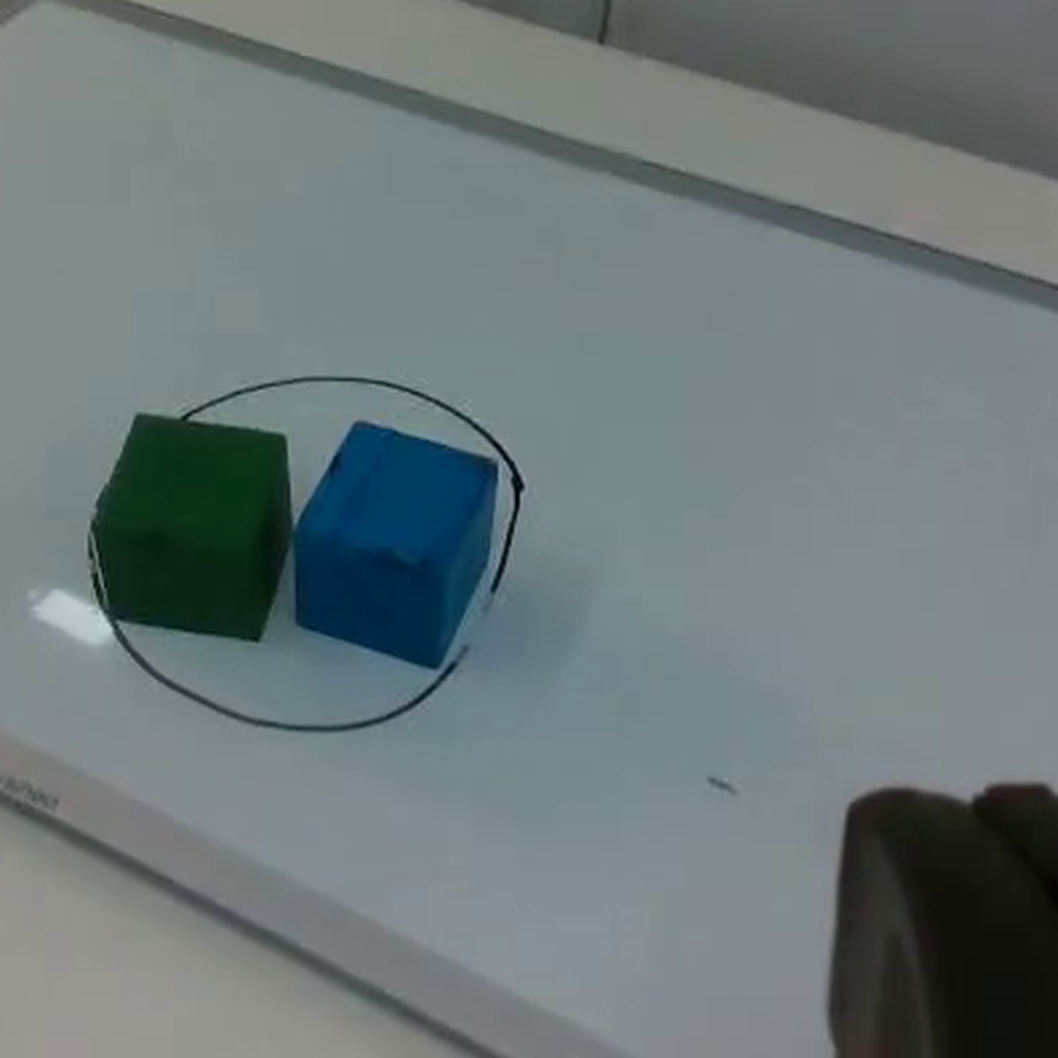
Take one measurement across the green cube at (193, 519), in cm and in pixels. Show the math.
True span ≈ 6.6 cm
Edges: (175, 628), (209, 426)
Span in the image = √((209 - 175)² + (628 - 426)²) = 205 px
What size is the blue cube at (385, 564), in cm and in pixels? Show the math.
True span ≈ 6.8 cm
Edges: (361, 643), (425, 440)
Span in the image = √((425 - 361)² + (643 - 440)²) = 213 px
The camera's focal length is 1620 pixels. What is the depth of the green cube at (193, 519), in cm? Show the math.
Depth = focal length × true span / span in the image = 1620 × 6.6 / 205 = 52.2 cm
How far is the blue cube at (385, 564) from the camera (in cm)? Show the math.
Depth = focal length × true span / span in the image = 1620 × 6.8 / 213 = 51.7 cm
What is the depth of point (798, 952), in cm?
44.6
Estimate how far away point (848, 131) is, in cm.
73.0
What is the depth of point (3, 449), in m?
0.585
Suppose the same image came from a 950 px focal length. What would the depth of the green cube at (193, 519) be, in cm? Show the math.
Depth = focal length × true span / span in the image = 950 × 6.6 / 205 = 30.6 cm
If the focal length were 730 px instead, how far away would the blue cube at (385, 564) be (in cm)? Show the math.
Depth = focal length × true span / span in the image = 730 × 6.8 / 213 = 23.3 cm
